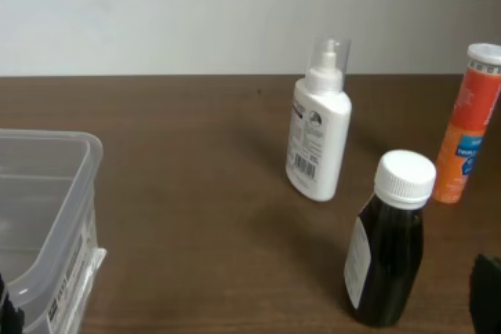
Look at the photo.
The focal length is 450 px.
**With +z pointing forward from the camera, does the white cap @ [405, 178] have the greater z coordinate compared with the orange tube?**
No.

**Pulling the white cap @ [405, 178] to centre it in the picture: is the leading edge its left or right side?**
Left.

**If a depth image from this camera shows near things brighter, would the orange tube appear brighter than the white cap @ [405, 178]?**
No.

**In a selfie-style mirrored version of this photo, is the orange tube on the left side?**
Yes.

